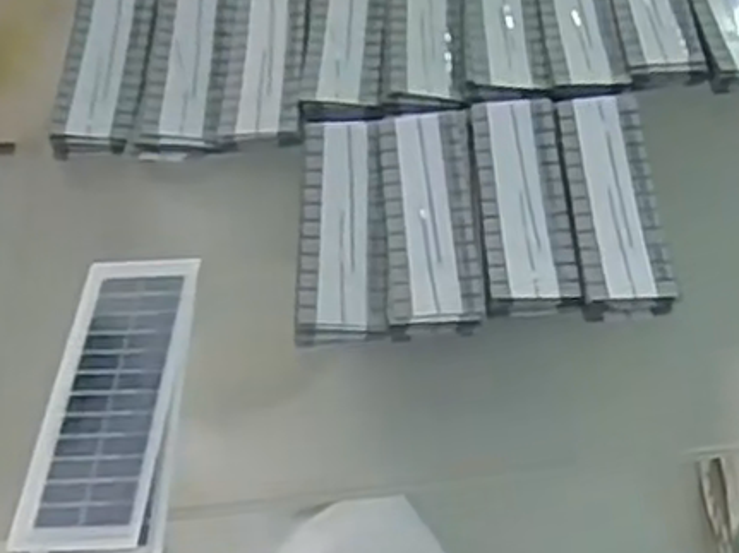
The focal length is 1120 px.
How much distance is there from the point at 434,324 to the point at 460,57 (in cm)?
17.1

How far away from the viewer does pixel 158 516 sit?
458 millimetres

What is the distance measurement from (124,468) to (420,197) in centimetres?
17.9

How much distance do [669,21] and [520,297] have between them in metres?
0.201

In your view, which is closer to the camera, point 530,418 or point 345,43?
point 530,418

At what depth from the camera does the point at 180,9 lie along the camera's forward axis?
65.3cm

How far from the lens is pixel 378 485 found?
0.548 m

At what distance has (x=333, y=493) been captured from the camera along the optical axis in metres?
0.542

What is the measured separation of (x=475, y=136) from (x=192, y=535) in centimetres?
23.0

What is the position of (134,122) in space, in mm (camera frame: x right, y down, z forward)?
(-118, -78, 598)

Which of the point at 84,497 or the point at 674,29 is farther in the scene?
the point at 674,29

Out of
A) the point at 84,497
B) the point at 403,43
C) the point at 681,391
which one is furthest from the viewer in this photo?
the point at 403,43

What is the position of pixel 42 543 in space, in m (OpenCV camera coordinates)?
(-0.126, 0.104, 0.455)

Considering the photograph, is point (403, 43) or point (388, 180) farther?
point (403, 43)

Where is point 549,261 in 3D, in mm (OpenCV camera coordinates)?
(80, -7, 494)

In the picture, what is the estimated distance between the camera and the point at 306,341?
49.8cm

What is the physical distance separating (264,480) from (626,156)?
0.229m

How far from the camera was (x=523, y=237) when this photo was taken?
19.94 inches

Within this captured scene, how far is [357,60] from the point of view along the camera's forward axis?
60.3 centimetres

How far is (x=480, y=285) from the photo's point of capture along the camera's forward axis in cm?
49.0

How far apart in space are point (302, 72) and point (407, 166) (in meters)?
0.095

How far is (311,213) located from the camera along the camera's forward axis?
0.536 m

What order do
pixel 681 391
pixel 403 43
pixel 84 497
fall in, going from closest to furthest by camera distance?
pixel 84 497, pixel 681 391, pixel 403 43
